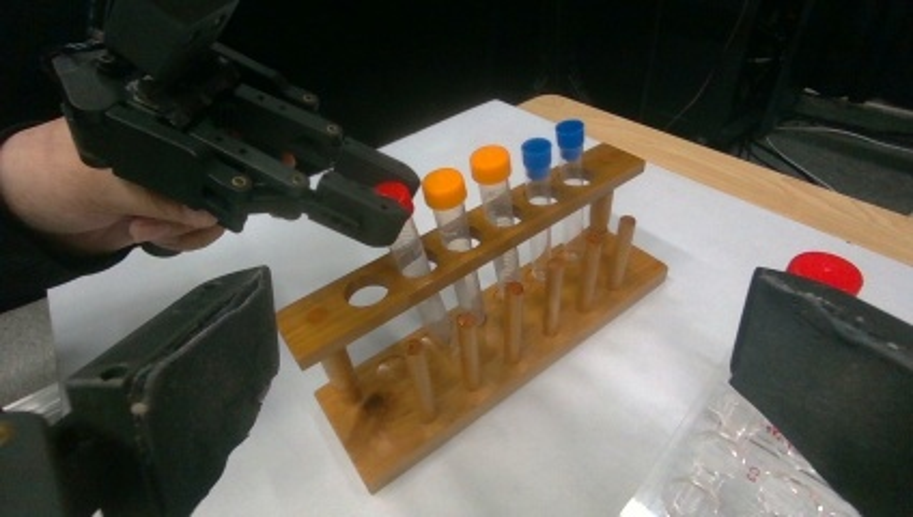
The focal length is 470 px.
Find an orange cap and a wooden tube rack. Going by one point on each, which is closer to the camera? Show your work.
Orange cap: at (442, 186), depth: about 22.4 cm
Wooden tube rack: at (401, 401), depth: about 26.4 cm
Compare the depths: 22.4 < 26.4
Closer to the camera: orange cap
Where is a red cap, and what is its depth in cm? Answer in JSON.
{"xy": [819, 266], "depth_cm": 15.9}
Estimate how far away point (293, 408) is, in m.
0.284
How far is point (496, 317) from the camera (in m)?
0.304
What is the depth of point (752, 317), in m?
0.080
